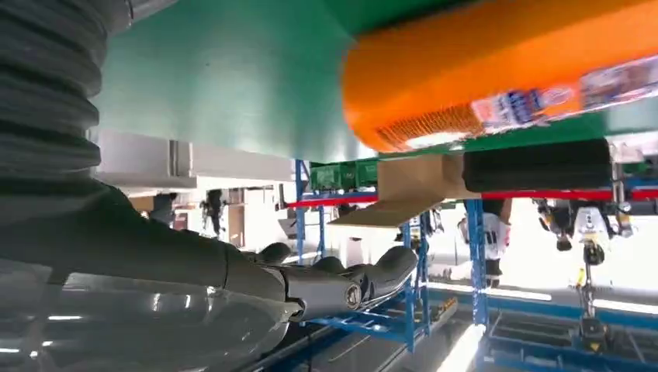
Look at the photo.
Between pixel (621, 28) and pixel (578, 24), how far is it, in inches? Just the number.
0.6
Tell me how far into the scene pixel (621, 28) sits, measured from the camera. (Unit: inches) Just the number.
5.1
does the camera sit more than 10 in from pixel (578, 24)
No.
